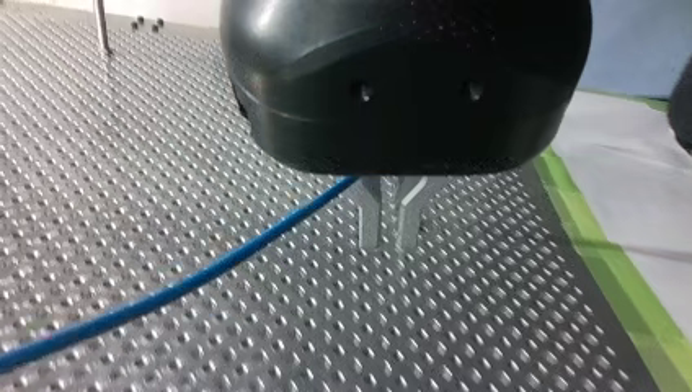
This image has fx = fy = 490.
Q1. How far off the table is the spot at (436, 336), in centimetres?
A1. 0.0 cm

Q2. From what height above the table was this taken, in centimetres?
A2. 26.6 cm

